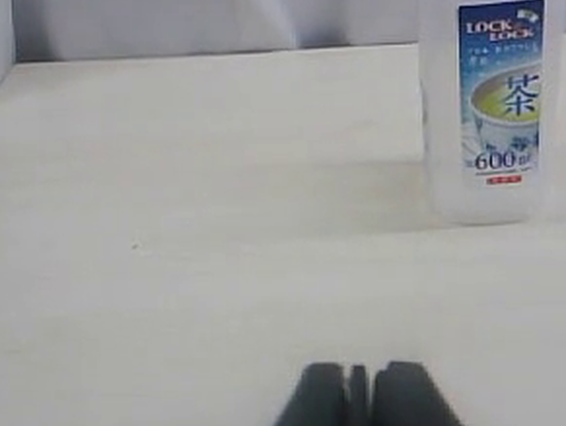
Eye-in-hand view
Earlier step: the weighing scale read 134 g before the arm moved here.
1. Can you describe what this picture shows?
A translucent bottle with a blue label stands on a pale, flat surface, with dark gripper tips at the bottom edge and whitish fabric-like material behind.
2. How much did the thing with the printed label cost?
The photo doesn't show what it cost.
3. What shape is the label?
An upright rectangle
4. I want to know how far the container @ (496, 32) is from the camera. Measure in cm. Roughly is fine. Say it as you would aloud.
forty-two centimetres
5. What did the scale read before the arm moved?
134 g
